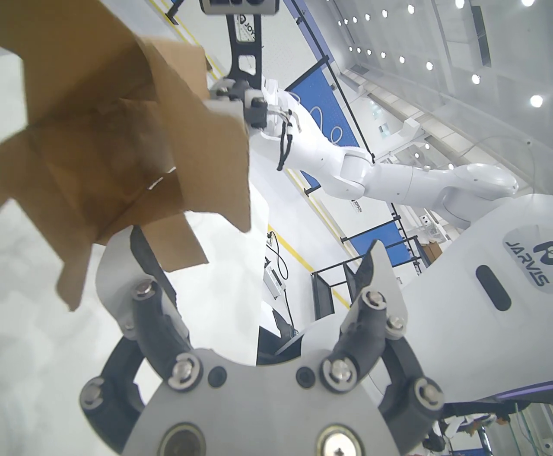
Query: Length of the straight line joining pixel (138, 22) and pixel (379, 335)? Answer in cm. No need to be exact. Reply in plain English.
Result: In the real scene, pixel (138, 22) and pixel (379, 335) are separated by 267 centimetres, point to point.
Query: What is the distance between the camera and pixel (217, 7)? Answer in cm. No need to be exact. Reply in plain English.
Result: The depth at pixel (217, 7) is 16 centimetres.
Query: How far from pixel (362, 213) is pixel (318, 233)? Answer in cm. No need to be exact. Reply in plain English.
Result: The straight-line distance between pixel (318, 233) and pixel (362, 213) is 112 centimetres.
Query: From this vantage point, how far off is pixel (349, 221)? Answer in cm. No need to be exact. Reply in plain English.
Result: Pixel (349, 221) has a depth from the camera of 381 centimetres.
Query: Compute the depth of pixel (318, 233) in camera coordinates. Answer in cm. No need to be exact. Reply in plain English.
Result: The range from the camera to pixel (318, 233) is 315 centimetres.
